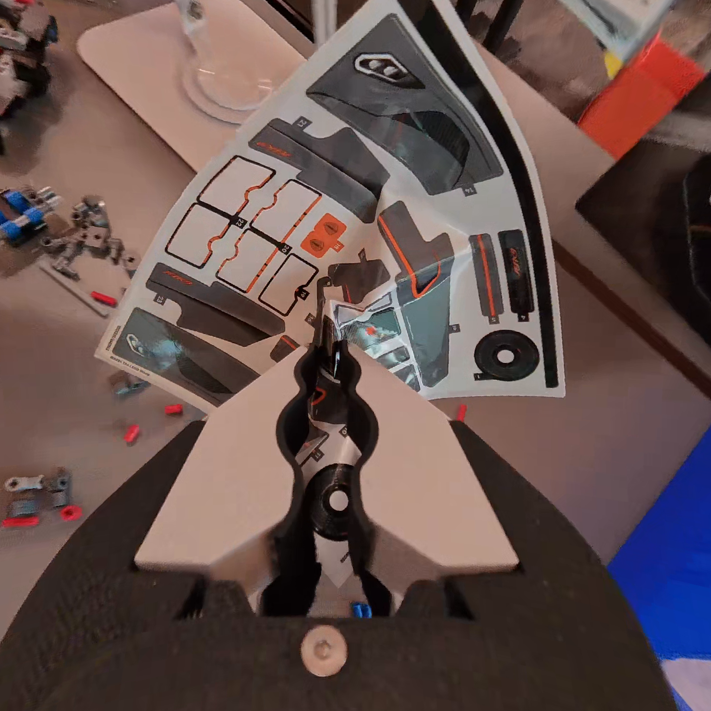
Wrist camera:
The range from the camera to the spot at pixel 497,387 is 16.7cm.
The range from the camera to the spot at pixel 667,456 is 31.7cm.
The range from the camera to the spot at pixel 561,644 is 5.3cm.
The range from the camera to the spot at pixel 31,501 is 18.8cm.
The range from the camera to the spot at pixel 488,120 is 12.3cm.
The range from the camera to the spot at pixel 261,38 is 38.1cm.
